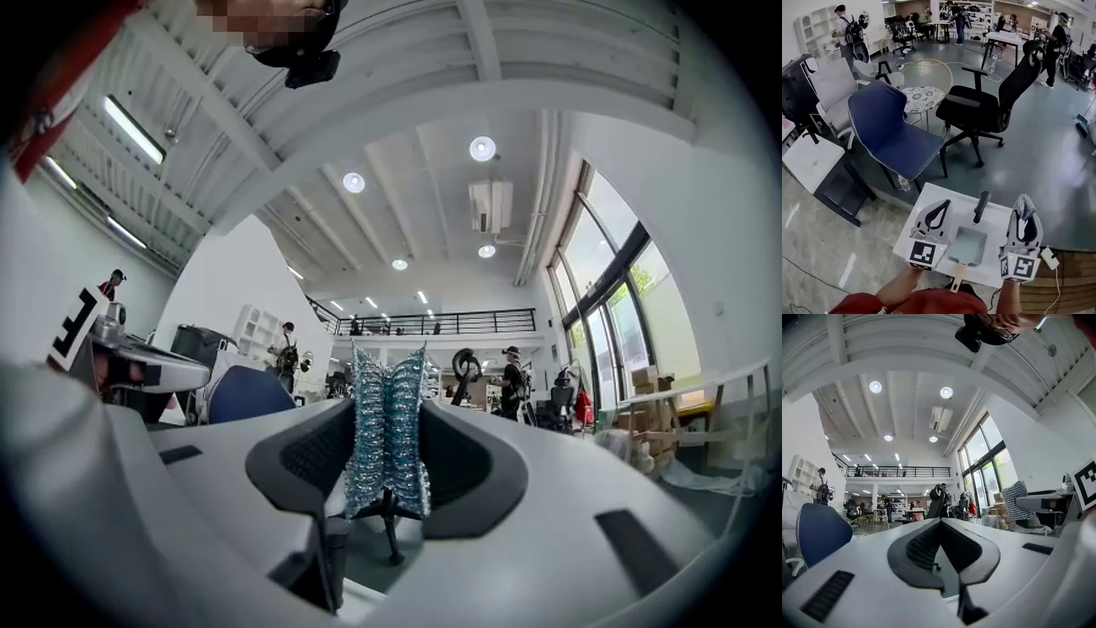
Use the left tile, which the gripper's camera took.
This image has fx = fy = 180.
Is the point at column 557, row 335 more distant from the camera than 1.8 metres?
Yep.
